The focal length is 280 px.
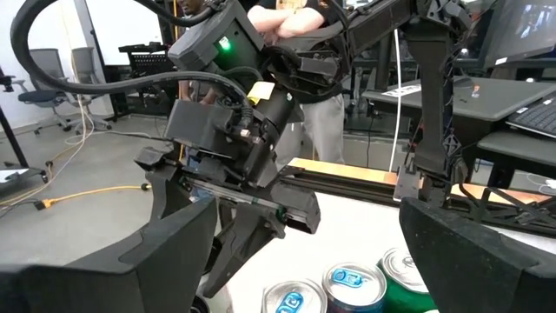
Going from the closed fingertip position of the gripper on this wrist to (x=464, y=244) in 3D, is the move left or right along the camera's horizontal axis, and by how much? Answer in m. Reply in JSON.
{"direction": "right", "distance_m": 0.038}

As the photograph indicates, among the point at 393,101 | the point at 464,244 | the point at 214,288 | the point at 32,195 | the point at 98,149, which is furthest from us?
the point at 98,149

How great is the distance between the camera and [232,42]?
0.774ft

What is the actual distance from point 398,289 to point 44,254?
224.0cm

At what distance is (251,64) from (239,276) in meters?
0.356

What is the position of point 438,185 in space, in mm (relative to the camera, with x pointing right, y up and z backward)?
(332, -56, -588)

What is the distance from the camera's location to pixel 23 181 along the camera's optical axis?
104.30 inches

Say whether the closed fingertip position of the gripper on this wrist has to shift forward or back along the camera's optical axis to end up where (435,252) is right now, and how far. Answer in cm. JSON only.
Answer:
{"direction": "back", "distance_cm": 2.5}

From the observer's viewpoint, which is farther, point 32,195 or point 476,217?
point 32,195

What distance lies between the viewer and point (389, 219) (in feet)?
1.937

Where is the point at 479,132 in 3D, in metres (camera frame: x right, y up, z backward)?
(0.573, 0.076, -0.800)

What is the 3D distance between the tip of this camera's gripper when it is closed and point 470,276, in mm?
56

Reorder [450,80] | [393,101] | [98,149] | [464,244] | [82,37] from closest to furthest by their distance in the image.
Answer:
1. [464,244]
2. [450,80]
3. [393,101]
4. [98,149]
5. [82,37]

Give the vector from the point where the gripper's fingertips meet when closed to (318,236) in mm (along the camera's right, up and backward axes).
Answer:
(64, -131, -441)

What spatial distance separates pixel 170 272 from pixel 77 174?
3335mm

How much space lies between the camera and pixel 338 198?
66.7cm

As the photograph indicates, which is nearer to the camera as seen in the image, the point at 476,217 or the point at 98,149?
the point at 476,217

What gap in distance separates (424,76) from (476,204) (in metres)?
0.318

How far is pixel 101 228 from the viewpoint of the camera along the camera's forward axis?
197.3cm

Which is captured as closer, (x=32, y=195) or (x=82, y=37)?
(x=32, y=195)

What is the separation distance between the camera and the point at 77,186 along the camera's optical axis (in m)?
2.536

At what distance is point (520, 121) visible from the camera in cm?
82.5

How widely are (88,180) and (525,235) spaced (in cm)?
310.5

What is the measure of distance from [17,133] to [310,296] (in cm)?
512.8

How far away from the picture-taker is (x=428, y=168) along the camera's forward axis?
22.12 inches

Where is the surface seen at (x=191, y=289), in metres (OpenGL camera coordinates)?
(-0.027, -0.040, -0.085)

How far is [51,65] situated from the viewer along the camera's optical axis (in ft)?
12.052
